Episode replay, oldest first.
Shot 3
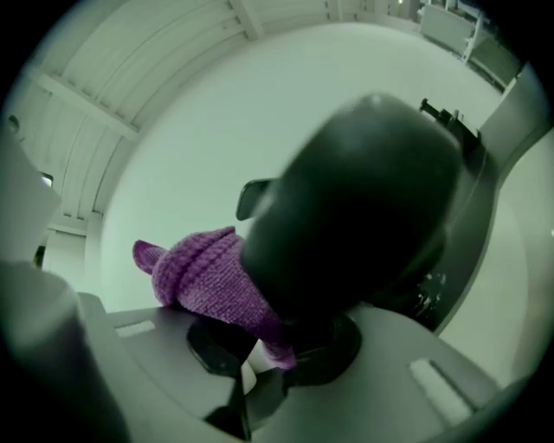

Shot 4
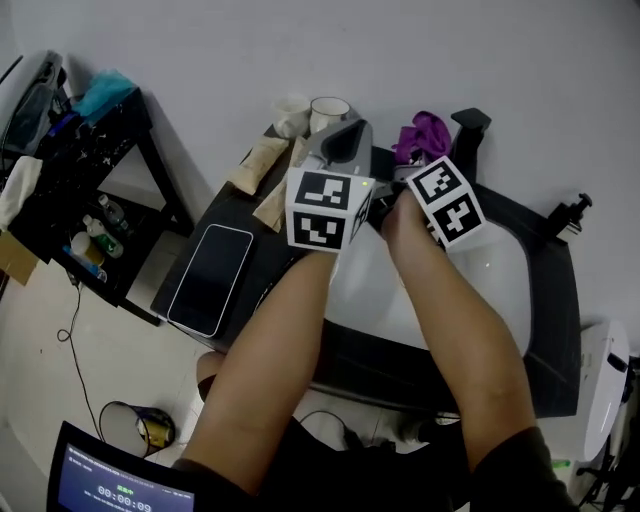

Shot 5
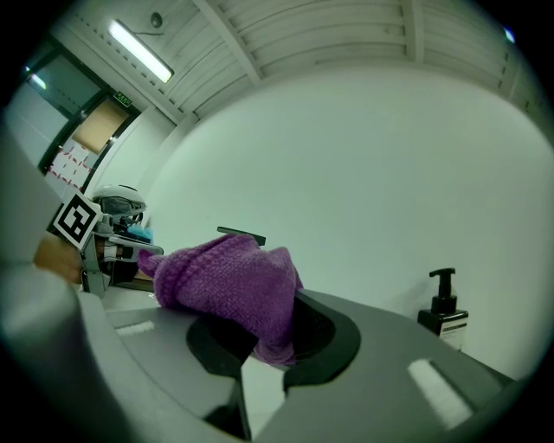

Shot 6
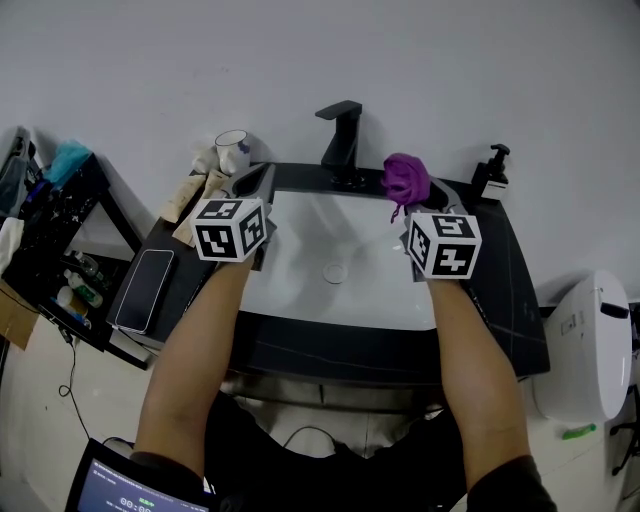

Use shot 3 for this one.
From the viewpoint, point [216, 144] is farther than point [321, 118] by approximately 0.07 m.
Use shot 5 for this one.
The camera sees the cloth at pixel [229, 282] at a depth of 0.06 m.
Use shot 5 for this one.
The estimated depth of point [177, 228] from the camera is 0.53 m.
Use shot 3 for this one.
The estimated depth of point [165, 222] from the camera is 0.30 m.
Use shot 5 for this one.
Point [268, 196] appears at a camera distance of 0.36 m.
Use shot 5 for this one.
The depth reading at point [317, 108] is 0.45 m.
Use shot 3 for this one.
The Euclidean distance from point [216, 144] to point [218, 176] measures 0.11 m.
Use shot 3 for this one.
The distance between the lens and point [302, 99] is 0.25 m.
